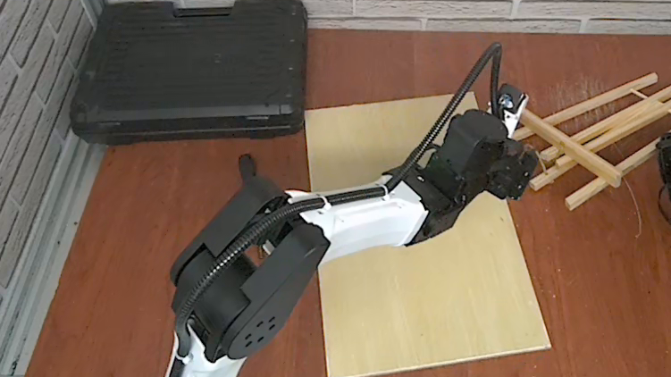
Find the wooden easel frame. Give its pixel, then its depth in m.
(609, 134), 1.048 m
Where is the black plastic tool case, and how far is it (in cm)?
(156, 73), 107.3 cm
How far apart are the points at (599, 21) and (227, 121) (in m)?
0.72
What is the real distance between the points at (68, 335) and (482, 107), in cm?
71.4
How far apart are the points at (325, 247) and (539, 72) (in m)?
0.75
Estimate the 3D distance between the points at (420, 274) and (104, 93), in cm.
59.1
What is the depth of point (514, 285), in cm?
91.9
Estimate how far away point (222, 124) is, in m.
1.04
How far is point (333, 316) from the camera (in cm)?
88.7
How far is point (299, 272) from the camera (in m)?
0.52
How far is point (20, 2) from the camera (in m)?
0.97
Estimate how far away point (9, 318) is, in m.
0.94
